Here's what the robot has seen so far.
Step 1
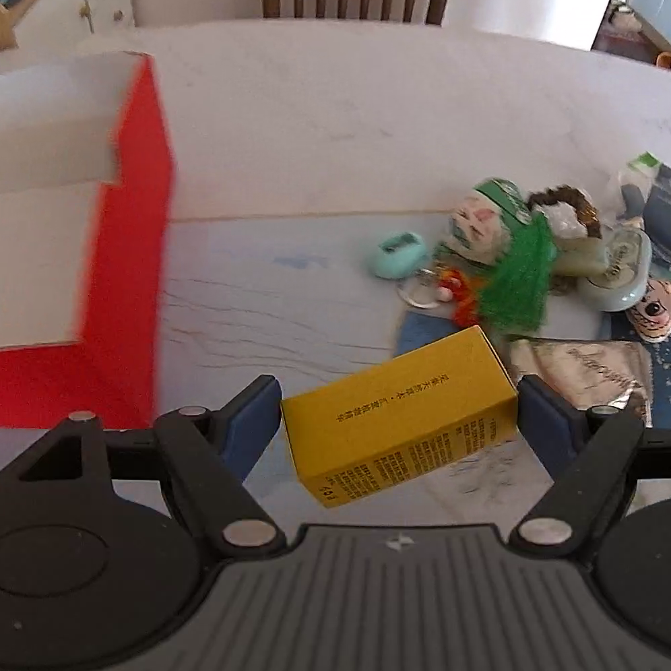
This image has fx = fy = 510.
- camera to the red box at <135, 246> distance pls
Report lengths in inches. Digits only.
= 9.9
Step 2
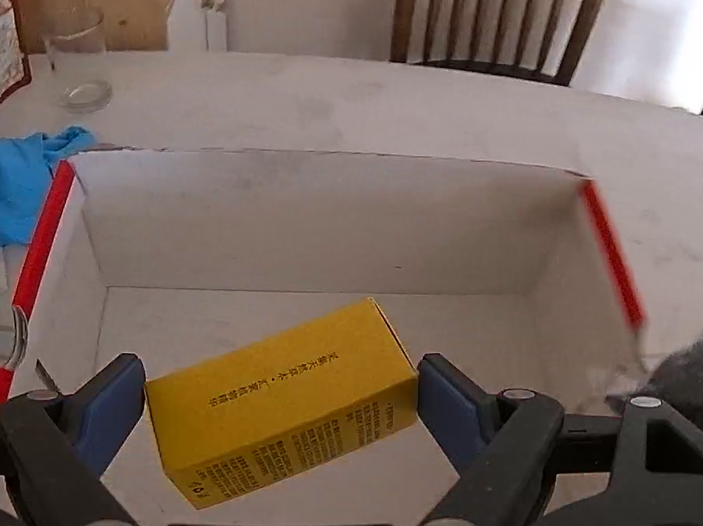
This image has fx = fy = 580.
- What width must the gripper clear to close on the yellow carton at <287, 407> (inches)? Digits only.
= 1.4
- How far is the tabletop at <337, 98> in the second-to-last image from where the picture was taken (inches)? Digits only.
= 17.6
